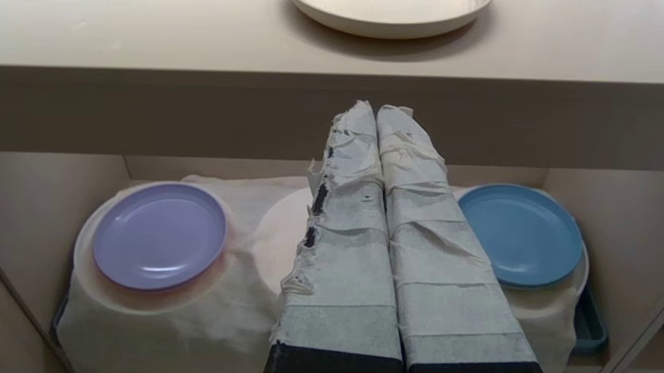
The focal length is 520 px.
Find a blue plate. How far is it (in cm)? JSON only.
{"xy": [524, 227], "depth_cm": 83.1}
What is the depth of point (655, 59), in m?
0.432
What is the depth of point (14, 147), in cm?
48.6
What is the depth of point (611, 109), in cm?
42.4
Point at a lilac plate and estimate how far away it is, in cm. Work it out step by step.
Pixel: (159, 235)
Edge pixels: (93, 237), (225, 237)
Size in the image = 225 - 93 = 132 px
Actual size ~ 19.8 cm
Depth = focal length * actual size / size in the image = 520 * 19.8 / 132 = 78.0 cm
